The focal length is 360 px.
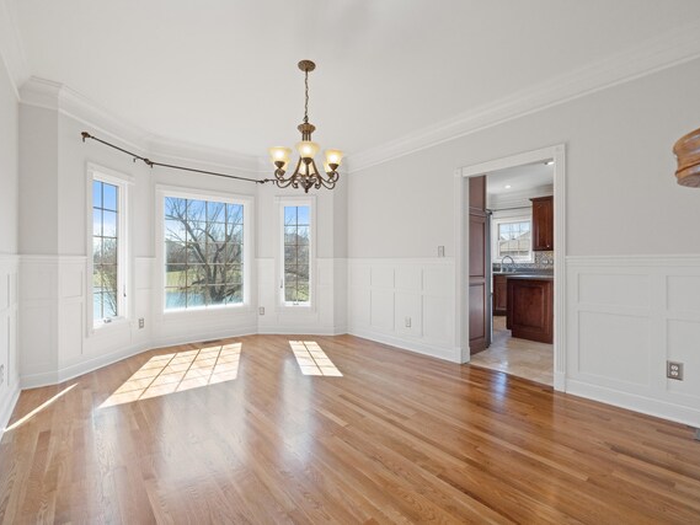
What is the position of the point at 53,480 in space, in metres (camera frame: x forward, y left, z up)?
(2.04, 1.69, -1.24)

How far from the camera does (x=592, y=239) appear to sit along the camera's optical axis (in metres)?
3.27

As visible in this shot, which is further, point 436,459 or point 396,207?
point 396,207

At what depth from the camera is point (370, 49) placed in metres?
2.96

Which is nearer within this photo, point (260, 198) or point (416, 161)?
point (416, 161)

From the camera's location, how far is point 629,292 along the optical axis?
10.1ft

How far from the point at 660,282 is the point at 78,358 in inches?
213

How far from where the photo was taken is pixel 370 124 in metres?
4.46

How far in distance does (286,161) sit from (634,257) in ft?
9.98

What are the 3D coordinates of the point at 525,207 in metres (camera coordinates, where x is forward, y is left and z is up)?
(8.10, -3.87, 1.22)

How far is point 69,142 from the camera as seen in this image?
144 inches

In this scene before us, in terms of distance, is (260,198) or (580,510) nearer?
(580,510)

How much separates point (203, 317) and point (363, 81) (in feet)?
12.8

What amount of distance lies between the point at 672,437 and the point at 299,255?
4.68 meters

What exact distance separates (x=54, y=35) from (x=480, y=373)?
485 centimetres

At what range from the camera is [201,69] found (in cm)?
322

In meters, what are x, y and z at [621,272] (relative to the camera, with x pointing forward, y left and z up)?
(3.10, -2.28, -0.08)

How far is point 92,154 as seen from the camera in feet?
13.0

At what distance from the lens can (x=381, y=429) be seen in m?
2.66

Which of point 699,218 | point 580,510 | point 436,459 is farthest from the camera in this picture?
point 699,218

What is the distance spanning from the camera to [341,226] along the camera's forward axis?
585 centimetres

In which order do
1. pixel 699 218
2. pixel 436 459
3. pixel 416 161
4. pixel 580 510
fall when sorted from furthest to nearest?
pixel 416 161
pixel 699 218
pixel 436 459
pixel 580 510

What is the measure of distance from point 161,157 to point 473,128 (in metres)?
4.06
